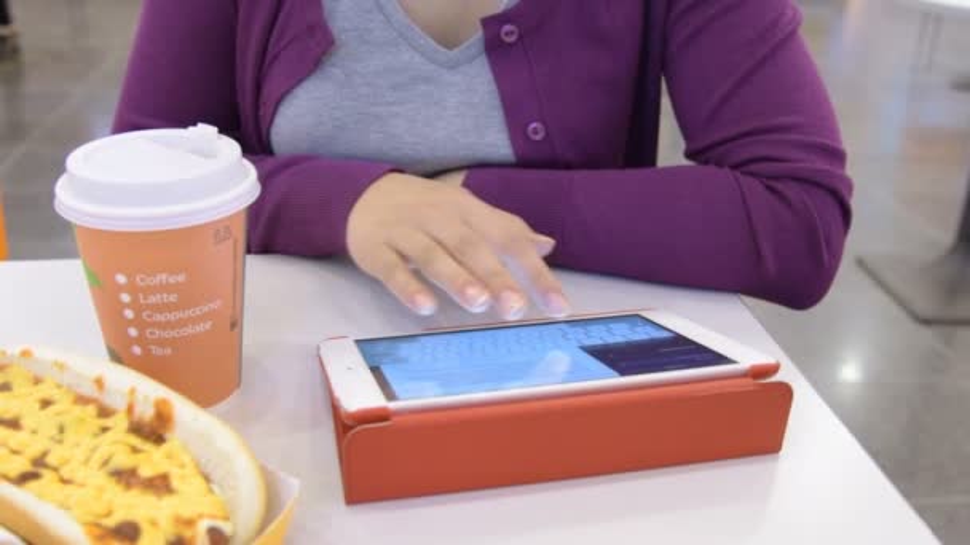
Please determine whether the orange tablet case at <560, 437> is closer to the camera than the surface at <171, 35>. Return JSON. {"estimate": true}
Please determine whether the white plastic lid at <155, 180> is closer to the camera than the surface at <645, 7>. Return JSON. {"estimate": true}
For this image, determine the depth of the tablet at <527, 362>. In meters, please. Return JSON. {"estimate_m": 0.675}
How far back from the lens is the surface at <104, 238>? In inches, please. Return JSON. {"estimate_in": 25.1}
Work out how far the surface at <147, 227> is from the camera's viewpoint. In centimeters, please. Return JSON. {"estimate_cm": 63.2}
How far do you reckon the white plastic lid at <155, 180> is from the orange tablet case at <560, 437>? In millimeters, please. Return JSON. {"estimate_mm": 205}
